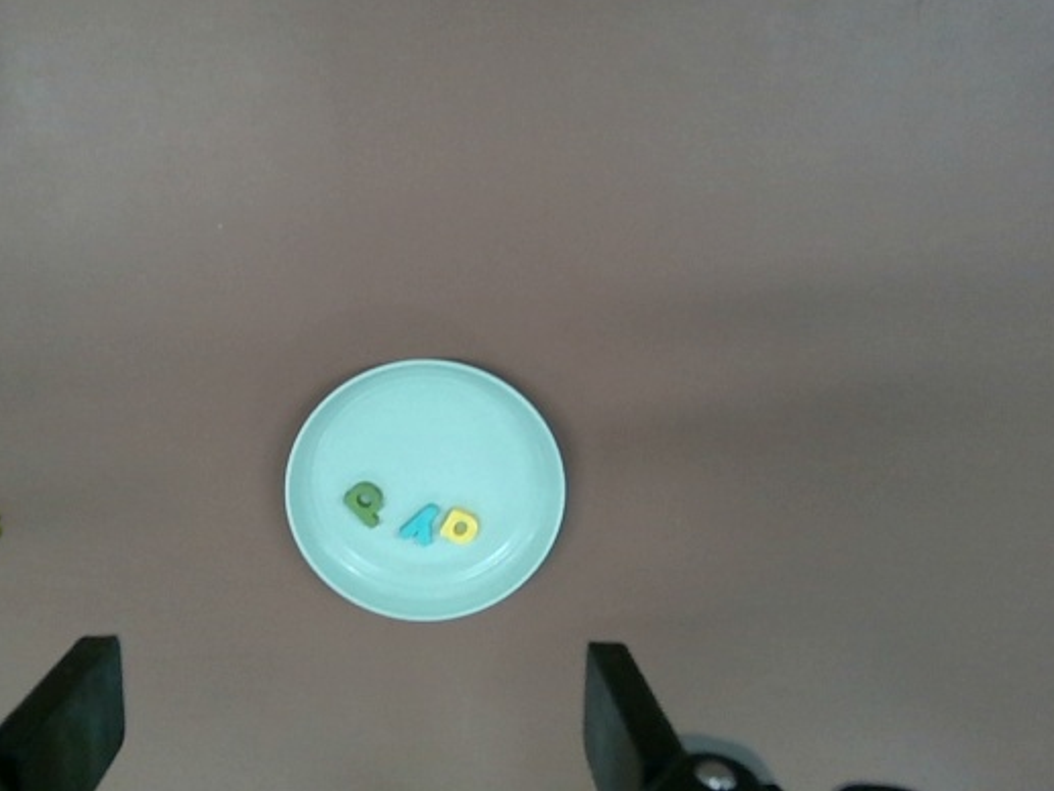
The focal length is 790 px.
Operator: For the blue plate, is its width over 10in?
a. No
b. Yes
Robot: a.
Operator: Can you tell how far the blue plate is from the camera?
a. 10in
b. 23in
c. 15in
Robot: b.
